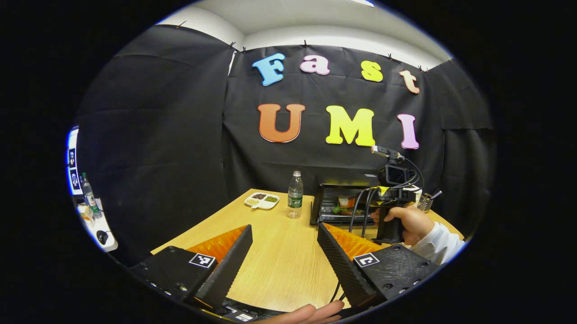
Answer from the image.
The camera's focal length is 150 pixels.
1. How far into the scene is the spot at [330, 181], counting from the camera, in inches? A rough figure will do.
It's about 19 inches away.
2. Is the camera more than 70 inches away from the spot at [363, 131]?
Nope.
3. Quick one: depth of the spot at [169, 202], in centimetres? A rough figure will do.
Depth: 57 centimetres.
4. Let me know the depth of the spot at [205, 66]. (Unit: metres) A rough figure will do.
0.61 metres, roughly.
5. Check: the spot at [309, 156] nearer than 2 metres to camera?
Yep.
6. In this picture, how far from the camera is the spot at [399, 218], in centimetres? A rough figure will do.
It's 20 centimetres away.
